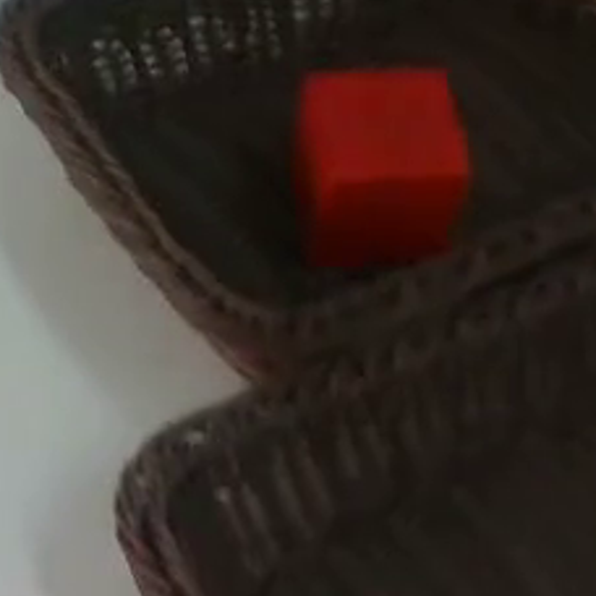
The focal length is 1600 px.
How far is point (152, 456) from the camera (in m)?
0.470
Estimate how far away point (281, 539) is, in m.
0.503
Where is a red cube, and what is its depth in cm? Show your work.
Pixel: (380, 160)
Endpoints: (296, 171), (469, 165)
Size in pixels = √((469 - 296)² + (171 - 165)²) = 173 px
True size ≈ 5.8 cm
Depth = focal length · true size / size in pixels = 1600 · 5.8 / 173 = 53.6 cm
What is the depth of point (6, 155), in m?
0.634
